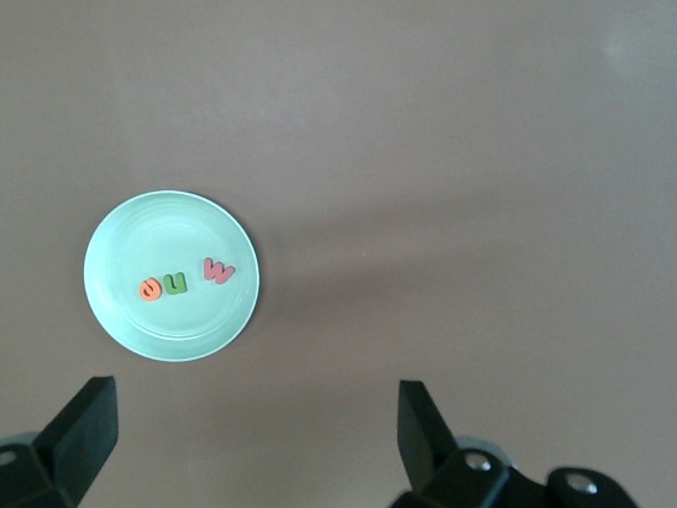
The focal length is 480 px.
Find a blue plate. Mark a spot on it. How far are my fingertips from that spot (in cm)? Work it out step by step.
Where the fingertips would meet: at (261, 389), depth ≈ 16.4 cm
Blue plate: at (171, 262), depth ≈ 55.9 cm
Forward = object depth − fingertip depth = 55.9 − 16.4 = 39.5 cm
Right of the fingertips ≈ -13.2 cm
Down from the fingertips ≈ -0.5 cm
Straight-line distance = √(forward² + right² + down²) = √(39.5² + (-13.2)² + (-0.5)²) = 41.7 cm
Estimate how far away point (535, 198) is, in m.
0.543
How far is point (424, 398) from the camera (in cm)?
13.2
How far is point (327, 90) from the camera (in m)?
0.534
